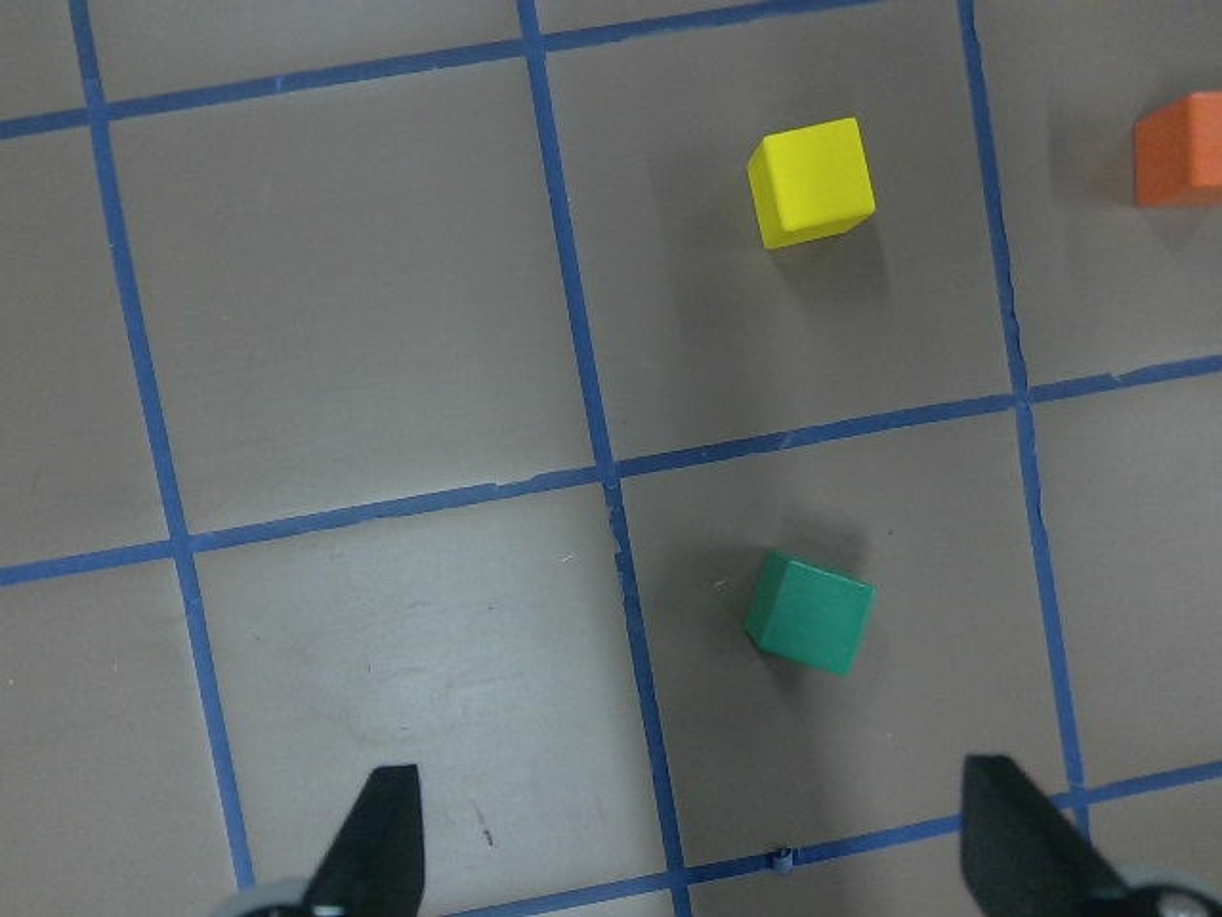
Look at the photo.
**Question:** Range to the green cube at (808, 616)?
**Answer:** About 45.2 cm from the camera.

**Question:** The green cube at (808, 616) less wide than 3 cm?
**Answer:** no

